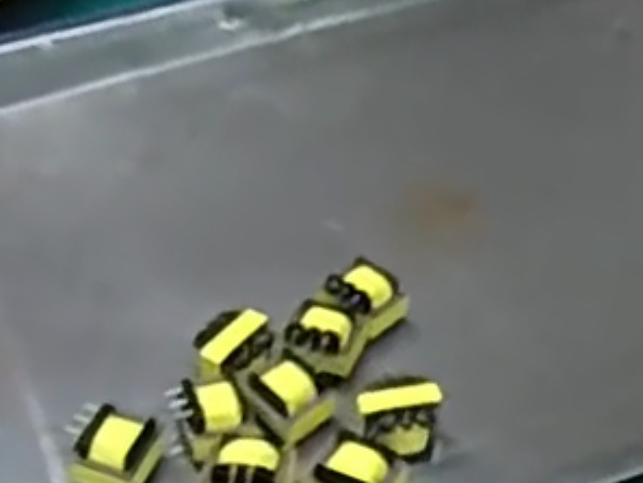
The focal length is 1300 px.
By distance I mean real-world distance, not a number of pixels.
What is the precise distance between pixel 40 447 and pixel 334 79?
8.08 inches

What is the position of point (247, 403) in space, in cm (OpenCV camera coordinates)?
(-2.2, 4.9, 39.3)

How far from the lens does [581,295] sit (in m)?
0.450

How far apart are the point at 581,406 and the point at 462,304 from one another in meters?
0.057

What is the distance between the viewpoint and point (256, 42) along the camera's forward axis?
0.555 m

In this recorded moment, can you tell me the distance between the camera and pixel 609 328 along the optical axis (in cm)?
43.8

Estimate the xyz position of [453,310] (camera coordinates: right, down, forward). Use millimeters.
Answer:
(45, 24, 443)

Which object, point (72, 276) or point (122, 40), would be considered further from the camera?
point (122, 40)

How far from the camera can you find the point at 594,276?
45.7cm

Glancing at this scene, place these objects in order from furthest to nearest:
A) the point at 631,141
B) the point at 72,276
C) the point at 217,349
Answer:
the point at 631,141
the point at 72,276
the point at 217,349

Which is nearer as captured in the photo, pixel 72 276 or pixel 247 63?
pixel 72 276

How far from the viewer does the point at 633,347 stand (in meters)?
0.431

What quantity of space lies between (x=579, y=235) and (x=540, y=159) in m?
0.043

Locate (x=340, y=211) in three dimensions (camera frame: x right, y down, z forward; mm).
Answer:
(7, -11, 481)

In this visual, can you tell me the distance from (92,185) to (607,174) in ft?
0.634

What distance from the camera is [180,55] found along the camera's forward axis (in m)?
0.544

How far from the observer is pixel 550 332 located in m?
0.437

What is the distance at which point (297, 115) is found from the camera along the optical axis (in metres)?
0.516

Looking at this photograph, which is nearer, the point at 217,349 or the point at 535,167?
the point at 217,349

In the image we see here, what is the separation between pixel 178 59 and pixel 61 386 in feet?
0.563

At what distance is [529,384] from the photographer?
0.420 m

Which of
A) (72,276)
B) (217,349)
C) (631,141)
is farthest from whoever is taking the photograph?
(631,141)

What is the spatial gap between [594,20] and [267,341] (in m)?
0.240
